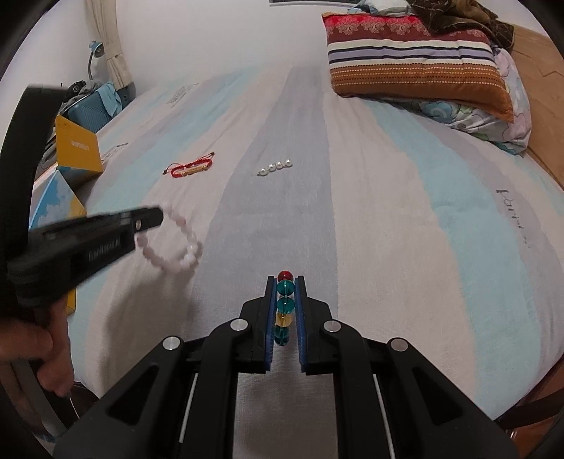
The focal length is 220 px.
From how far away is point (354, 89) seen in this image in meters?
0.61

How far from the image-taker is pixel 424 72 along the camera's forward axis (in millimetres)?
423

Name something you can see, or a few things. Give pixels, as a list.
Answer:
- multicoloured bead bracelet [284,305]
- yellow lid [78,148]
- red cord bracelet [192,168]

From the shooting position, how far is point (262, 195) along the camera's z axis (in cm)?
28.3

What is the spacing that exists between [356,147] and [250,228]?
26.0cm

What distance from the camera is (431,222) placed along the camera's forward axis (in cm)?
23.5

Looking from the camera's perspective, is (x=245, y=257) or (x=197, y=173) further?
(x=197, y=173)

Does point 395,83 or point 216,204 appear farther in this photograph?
point 395,83

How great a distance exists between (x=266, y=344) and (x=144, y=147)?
2.036 feet

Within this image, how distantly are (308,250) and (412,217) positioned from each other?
143mm

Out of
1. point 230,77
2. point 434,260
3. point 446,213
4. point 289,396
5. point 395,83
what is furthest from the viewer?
point 230,77

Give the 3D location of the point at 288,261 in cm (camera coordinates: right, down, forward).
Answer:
(0.1, 3.2, 21.8)

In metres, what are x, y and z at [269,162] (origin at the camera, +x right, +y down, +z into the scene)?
(-0.030, -0.109, 0.337)

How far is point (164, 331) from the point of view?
0.17 metres

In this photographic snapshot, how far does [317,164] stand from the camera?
32.8cm

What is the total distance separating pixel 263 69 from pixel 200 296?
111.7cm

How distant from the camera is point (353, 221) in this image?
246 mm

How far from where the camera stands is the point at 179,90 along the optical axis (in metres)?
0.85
